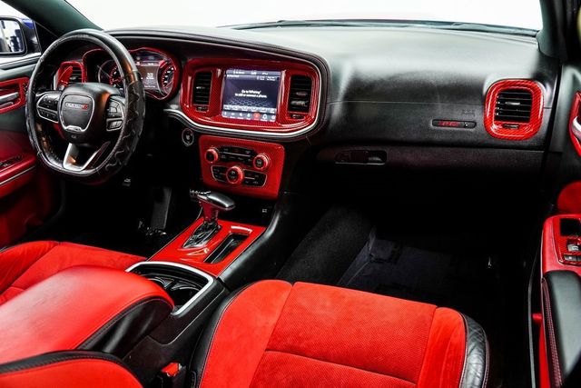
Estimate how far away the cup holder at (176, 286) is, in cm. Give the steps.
Edge pixels: (133, 264), (184, 310)
Real span ≈ 14.6 cm
Span in pixels = √((184 − 133)² + (310 − 264)²) = 69 px
Focal length ≈ 450 px
Depth = focal length × real span / span in pixels = 450 × 14.6 / 69 = 95.2 cm
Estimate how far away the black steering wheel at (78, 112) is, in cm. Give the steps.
Edge pixels: (85, 29), (85, 182)
Real span ≈ 39.7 cm
Span in pixels = 182 − 29 = 153 px
Depth = focal length × real span / span in pixels = 450 × 39.7 / 153 = 116.8 cm
